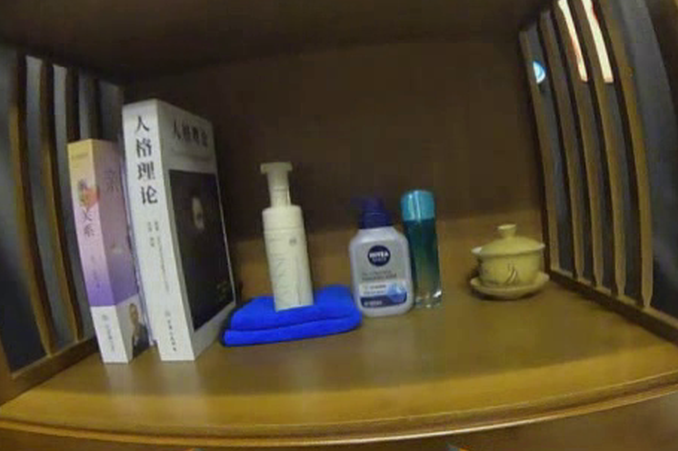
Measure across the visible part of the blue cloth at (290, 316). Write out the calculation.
Actual span ~ 12.5 cm
Endpoints: (229, 326), (357, 306)
Span in the image = sqrt((357 - 229)**2 + (326 - 306)**2) = 130 px
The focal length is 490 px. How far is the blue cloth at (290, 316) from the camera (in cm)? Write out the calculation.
Distance from the camera = focal length * actual span / span in the image = 490 * 12.5 / 130 = 47.1 cm
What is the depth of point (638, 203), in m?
0.340
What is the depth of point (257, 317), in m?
0.457
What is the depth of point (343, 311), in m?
0.461
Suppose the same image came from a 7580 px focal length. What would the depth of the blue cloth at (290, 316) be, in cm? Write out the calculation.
Distance from the camera = focal length * actual span / span in the image = 7580 * 12.5 / 130 = 728.8 cm
